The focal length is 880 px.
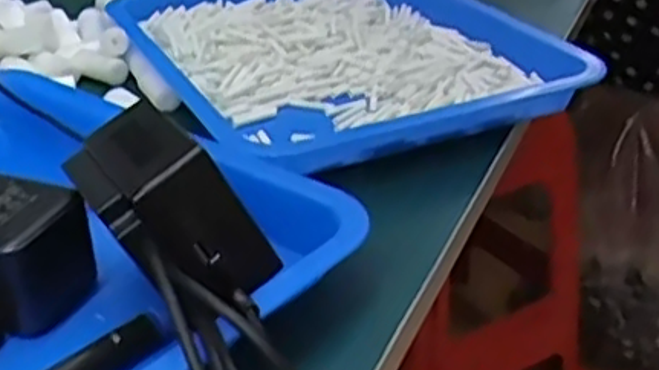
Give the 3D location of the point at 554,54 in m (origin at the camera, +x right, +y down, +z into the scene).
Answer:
(0.148, -0.086, 0.582)

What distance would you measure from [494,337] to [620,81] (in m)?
0.57

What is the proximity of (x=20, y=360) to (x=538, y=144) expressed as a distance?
3.320 ft

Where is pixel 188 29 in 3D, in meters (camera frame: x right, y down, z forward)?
(-0.108, -0.119, 0.667)

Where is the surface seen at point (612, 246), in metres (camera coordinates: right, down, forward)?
(0.472, 0.103, 1.482)

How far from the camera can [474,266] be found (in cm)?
159.3

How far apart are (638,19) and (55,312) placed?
134.4 cm

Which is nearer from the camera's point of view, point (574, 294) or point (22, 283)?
point (22, 283)

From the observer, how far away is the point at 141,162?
34.7cm

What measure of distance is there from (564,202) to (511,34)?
2.656 feet

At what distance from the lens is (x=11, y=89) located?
1.829 feet

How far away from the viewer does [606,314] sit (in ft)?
4.74

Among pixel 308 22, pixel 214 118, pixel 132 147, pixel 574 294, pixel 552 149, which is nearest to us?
pixel 132 147

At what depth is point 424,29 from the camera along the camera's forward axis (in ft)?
2.19

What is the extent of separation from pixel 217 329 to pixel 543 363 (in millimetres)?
1167

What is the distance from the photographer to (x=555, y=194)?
1359mm

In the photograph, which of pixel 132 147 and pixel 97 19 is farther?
pixel 97 19

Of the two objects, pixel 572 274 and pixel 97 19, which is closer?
pixel 97 19

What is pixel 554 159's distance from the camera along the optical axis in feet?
4.28

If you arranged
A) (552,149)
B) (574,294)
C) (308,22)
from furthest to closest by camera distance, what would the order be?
(574,294) → (552,149) → (308,22)

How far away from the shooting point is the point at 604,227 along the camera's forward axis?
1.47 metres

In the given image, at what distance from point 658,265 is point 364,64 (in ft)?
3.48

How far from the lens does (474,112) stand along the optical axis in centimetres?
52.3
